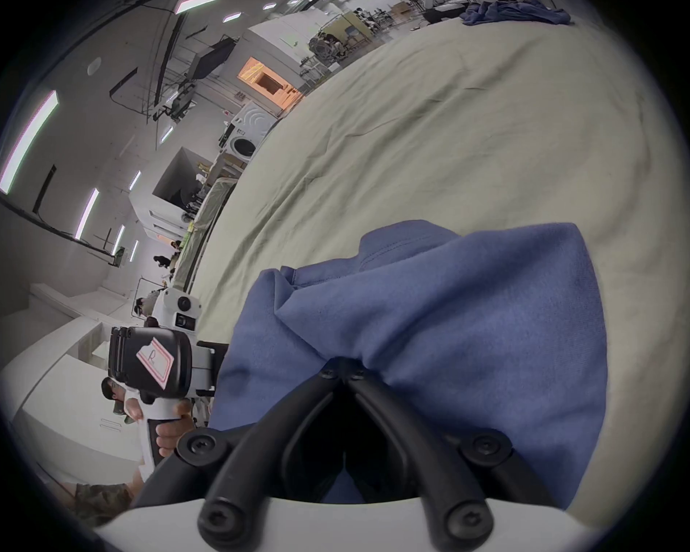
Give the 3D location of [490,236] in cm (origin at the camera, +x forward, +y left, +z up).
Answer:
(7.5, -6.4, 1.8)

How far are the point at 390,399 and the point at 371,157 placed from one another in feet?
0.63

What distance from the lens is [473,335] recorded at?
0.246ft

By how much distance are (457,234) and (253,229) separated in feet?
1.00

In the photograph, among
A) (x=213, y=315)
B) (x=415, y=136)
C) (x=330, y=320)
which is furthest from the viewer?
(x=213, y=315)

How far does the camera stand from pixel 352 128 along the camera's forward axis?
0.757 feet

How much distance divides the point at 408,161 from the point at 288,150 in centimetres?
37.5

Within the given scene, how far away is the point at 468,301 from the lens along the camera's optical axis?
3.14 inches

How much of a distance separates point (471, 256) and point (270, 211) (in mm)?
287

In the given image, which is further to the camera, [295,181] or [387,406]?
[295,181]

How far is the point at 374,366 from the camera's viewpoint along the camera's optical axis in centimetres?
9.7

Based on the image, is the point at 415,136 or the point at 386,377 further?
the point at 415,136

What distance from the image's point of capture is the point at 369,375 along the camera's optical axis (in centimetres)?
8.6

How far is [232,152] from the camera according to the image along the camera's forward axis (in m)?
2.35

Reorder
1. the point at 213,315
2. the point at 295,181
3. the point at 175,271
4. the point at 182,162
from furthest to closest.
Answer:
1. the point at 182,162
2. the point at 175,271
3. the point at 213,315
4. the point at 295,181

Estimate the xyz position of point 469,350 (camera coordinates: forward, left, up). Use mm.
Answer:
(74, -53, -31)

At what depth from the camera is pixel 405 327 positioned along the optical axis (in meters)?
0.09

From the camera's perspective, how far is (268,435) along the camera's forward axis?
5.1cm

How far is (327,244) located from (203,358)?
157mm

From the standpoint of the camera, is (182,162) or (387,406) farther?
(182,162)

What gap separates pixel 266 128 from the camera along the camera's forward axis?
220.0 cm

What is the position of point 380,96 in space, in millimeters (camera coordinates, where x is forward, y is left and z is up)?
(225, -51, 261)

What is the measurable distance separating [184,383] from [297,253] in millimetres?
154
